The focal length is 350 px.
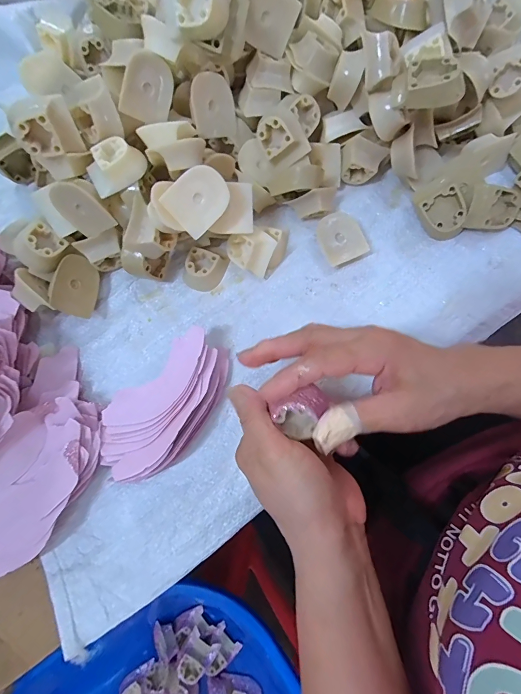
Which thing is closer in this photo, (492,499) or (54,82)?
(492,499)

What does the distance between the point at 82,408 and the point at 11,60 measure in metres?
0.407

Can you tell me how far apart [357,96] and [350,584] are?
383 mm

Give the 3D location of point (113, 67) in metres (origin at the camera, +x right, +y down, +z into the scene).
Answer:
(-0.132, -0.250, 0.317)

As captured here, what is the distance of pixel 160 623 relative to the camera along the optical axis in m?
0.461

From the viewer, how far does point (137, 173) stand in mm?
296

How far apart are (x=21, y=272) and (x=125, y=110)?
0.168m

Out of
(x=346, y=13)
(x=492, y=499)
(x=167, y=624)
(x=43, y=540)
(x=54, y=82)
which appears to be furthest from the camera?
(x=167, y=624)

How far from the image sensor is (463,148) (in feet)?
1.170

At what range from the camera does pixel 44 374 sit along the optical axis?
1.090 feet

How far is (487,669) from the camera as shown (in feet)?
0.513

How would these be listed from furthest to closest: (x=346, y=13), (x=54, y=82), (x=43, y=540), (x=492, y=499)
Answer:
(x=54, y=82), (x=346, y=13), (x=43, y=540), (x=492, y=499)

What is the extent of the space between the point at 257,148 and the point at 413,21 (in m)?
0.169

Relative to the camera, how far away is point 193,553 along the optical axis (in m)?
0.305

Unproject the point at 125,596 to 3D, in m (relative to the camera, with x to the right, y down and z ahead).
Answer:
(-0.112, 0.207, 0.294)

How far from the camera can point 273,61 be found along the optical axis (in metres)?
0.319

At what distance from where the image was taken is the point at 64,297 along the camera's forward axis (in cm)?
32.5

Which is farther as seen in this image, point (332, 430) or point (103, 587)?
point (103, 587)

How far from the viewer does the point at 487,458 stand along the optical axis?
31.6 cm

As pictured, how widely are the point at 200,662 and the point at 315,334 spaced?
463mm

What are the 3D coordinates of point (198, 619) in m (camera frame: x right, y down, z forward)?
(-0.083, 0.364, 0.472)

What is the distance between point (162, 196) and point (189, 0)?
13.5cm

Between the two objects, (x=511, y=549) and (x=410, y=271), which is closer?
(x=511, y=549)
